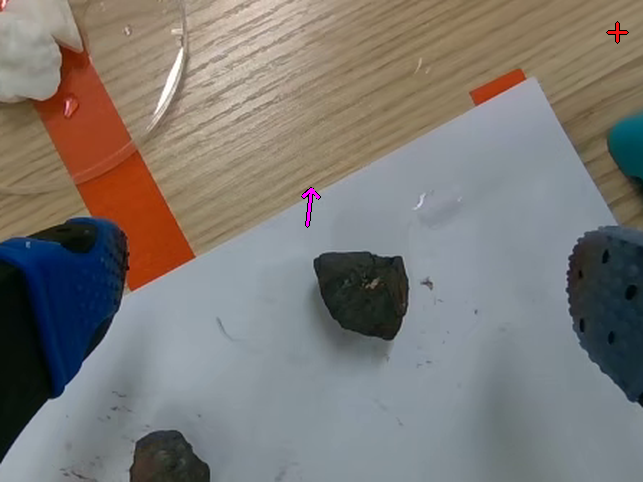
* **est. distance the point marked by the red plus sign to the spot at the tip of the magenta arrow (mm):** 115
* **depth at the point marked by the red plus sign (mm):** 189
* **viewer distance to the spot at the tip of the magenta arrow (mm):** 165
